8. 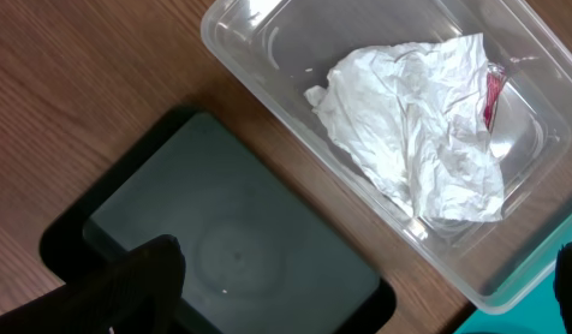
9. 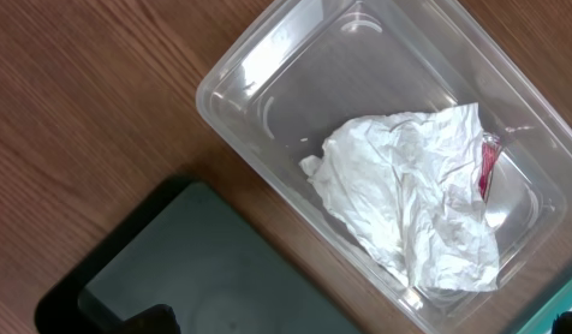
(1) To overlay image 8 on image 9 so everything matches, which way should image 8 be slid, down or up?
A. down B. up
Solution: A. down
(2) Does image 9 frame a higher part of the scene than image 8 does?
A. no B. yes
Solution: B. yes
